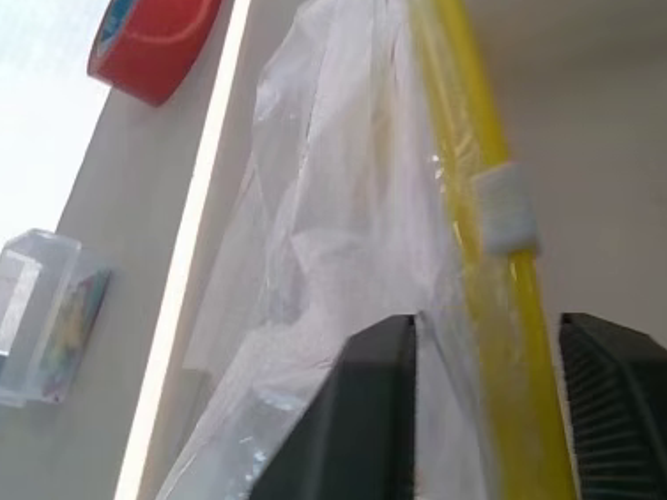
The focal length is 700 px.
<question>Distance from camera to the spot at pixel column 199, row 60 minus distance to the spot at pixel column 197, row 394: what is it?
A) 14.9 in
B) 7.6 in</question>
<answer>B)</answer>
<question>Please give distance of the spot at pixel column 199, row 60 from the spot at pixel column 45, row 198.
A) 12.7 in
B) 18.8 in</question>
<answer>B)</answer>
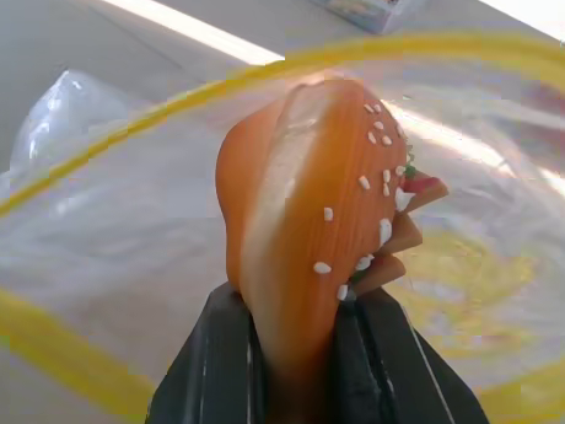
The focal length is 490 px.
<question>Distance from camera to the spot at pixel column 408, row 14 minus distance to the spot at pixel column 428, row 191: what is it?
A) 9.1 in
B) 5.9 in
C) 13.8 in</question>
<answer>C)</answer>
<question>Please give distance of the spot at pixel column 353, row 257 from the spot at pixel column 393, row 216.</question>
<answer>0.5 in.</answer>
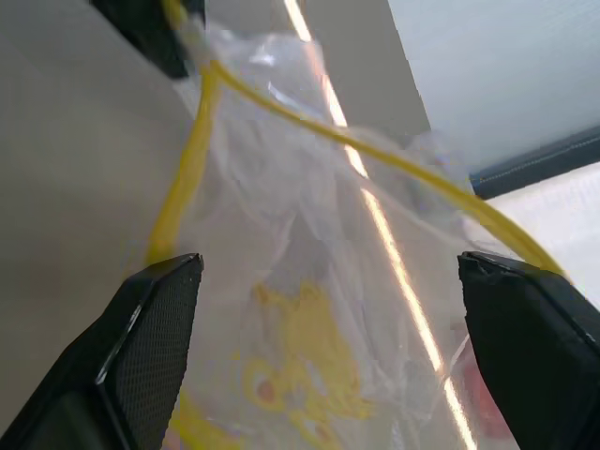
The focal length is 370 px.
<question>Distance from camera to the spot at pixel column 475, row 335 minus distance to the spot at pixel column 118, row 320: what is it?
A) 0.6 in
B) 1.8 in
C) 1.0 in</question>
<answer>C)</answer>
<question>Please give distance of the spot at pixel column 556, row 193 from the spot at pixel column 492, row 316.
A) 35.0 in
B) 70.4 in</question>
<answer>A)</answer>
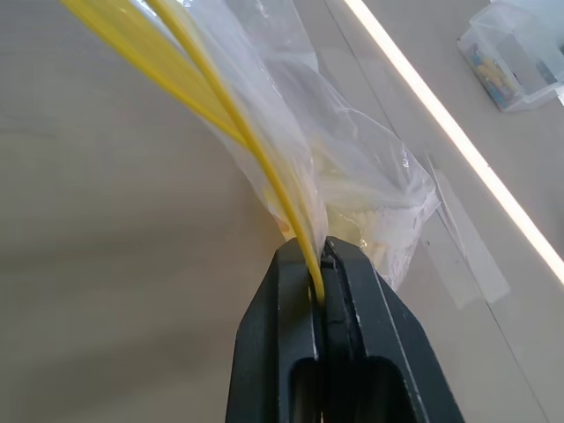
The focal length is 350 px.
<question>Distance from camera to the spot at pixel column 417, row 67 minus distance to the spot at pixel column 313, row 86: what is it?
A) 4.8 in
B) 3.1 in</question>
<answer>A)</answer>
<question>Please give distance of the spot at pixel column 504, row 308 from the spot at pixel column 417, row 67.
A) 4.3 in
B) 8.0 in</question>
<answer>B)</answer>
